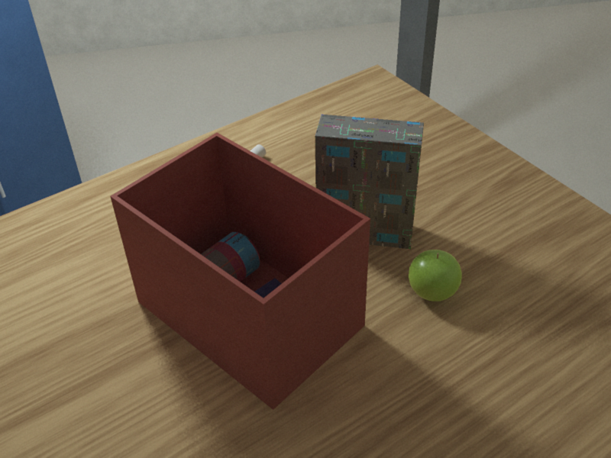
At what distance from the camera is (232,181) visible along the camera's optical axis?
3.786 ft

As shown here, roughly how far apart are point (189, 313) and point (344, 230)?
0.823 ft

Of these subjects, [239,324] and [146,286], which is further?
[146,286]

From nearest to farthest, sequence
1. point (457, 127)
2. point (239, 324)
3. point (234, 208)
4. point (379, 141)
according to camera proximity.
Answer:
point (239, 324), point (379, 141), point (234, 208), point (457, 127)

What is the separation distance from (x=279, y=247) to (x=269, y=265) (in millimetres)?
63

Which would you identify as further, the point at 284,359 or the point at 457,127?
the point at 457,127

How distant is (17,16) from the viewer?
1.832 meters

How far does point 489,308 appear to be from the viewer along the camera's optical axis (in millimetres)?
1139

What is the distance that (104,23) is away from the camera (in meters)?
3.393

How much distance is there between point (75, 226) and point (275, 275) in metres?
0.381

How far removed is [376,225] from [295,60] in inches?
90.36

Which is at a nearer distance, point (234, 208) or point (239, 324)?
point (239, 324)

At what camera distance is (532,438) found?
972 mm

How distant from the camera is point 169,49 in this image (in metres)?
3.476

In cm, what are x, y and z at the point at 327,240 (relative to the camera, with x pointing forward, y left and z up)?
(105.6, -3.1, -1.6)

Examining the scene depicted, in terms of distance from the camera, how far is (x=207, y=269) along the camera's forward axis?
0.921 metres

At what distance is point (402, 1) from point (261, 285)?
59.44 inches

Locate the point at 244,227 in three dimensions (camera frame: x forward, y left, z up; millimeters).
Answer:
(1206, 101, 3)

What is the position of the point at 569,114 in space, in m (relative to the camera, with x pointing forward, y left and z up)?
(3.006, -1.080, 0.467)

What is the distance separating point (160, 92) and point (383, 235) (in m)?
2.196

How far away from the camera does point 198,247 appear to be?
1209 millimetres

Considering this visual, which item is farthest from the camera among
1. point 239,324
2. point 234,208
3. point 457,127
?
point 457,127

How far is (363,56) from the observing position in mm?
3390
